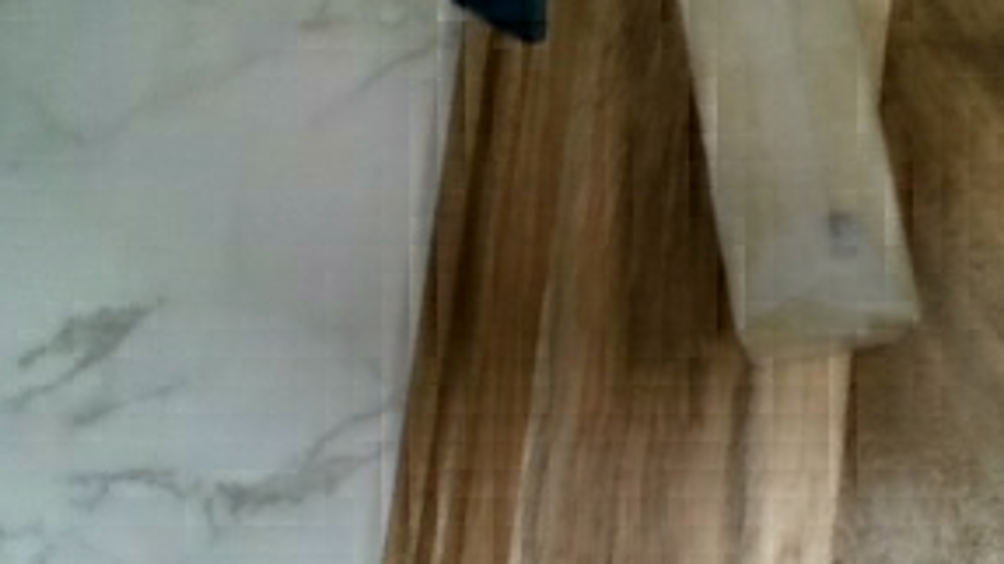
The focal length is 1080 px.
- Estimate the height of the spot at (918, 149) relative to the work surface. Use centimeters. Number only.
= 1.6
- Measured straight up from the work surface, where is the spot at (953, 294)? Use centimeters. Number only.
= 1.6
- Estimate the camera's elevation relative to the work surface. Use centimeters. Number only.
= 23.5
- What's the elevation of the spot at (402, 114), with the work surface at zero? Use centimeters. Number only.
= 0.0
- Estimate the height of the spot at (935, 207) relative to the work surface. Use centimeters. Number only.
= 1.6
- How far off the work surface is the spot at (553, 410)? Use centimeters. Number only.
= 1.5
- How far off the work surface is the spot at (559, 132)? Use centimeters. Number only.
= 1.6
